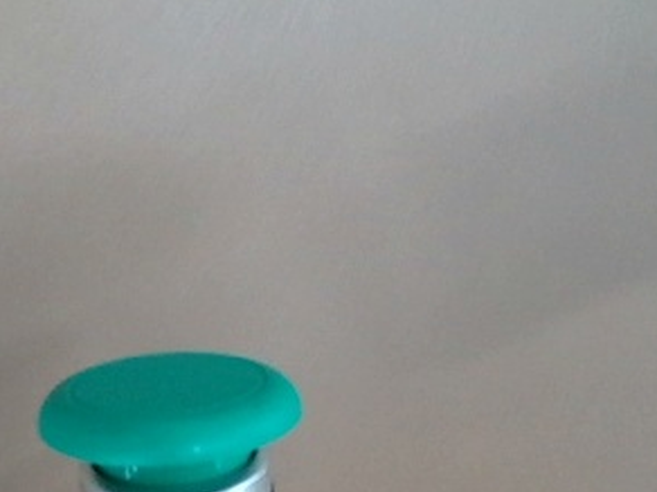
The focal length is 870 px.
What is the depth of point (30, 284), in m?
0.290
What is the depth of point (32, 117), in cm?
27.4
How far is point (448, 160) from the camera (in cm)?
30.1
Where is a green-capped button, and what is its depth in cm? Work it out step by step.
Pixel: (169, 425)
Edge pixels: (39, 425), (293, 425)
Size in pixels = 293 - 39 = 254 px
True size: about 3.6 cm
Distance = focal length * true size / size in pixels = 870 * 3.6 / 254 = 12.3 cm
